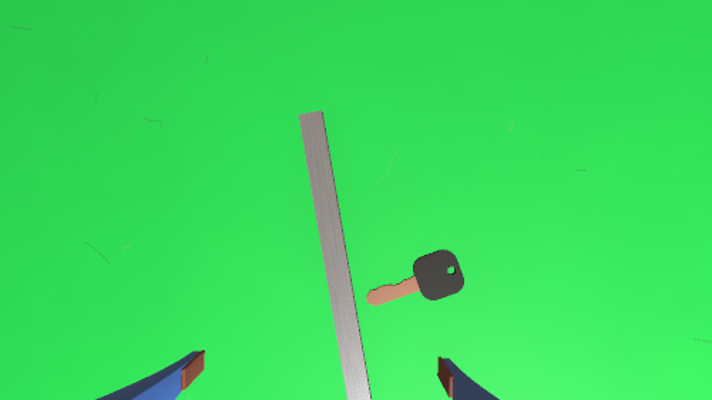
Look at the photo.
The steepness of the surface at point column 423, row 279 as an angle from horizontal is 2°.
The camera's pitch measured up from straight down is 3°.
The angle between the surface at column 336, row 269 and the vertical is 90°.
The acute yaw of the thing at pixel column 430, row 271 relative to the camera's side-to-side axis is 20°.
